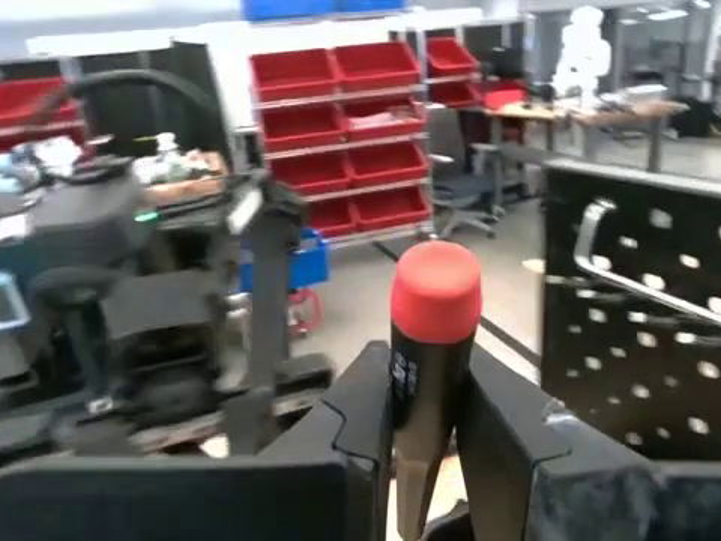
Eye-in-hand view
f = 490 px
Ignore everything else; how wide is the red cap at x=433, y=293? 1.3 cm or so.
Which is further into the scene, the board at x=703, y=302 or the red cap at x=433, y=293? I think the board.
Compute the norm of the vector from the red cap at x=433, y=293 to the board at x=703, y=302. Approximately 14.4 cm.
